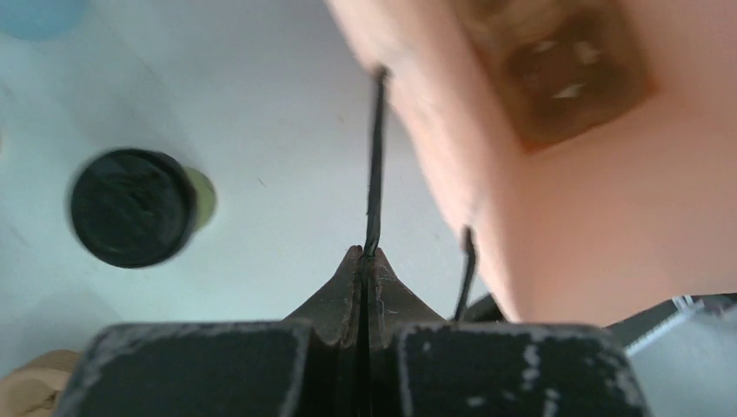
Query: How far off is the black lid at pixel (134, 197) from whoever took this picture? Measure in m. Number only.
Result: 0.265
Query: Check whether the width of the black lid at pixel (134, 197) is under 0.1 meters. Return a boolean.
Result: true
